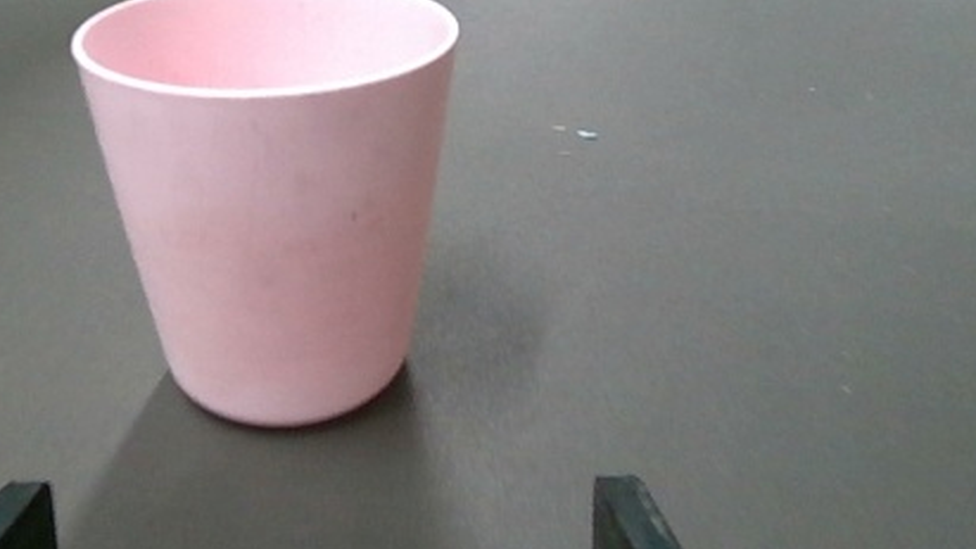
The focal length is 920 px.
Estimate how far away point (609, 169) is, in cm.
31.2
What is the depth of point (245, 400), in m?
0.20
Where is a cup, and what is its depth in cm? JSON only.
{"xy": [267, 110], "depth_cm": 15.4}
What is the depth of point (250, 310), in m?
0.18
